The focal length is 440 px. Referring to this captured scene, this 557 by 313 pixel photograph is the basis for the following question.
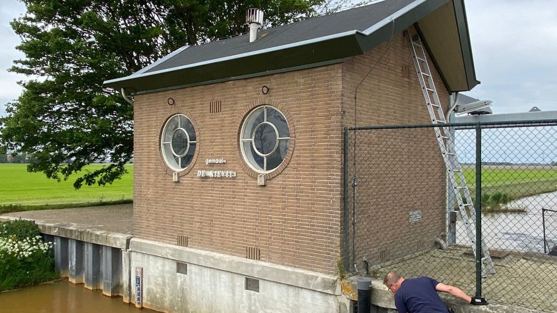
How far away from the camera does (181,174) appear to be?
349 inches

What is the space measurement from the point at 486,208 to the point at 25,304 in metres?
15.7

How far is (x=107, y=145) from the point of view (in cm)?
1738

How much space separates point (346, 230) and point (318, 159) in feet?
3.76

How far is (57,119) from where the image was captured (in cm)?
1690

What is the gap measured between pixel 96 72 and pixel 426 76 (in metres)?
12.2

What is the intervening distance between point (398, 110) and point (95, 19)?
1221 centimetres

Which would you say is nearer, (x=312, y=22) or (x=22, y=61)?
(x=312, y=22)

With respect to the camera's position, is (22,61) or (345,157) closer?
(345,157)

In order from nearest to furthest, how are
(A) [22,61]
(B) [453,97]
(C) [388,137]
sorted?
(C) [388,137]
(B) [453,97]
(A) [22,61]

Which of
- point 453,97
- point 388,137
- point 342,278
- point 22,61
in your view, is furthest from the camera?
point 22,61

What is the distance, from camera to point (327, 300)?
6.51 m

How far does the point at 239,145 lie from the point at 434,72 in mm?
4496

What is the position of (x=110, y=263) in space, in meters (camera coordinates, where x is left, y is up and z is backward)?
(3.93, -2.51, -10.21)

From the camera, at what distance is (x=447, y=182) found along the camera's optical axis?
9.65 metres

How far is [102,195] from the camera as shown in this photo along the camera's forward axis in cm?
3124

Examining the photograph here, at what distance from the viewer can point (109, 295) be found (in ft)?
33.4

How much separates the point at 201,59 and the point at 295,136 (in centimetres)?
313

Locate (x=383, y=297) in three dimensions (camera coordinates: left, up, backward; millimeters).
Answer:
(-1400, -1883, -5897)

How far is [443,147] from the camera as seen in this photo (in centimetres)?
750

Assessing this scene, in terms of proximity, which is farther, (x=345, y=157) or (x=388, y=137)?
(x=388, y=137)

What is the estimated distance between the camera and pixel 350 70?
6.72 meters

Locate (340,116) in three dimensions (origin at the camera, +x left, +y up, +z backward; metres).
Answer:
(-0.92, 0.59, -6.55)
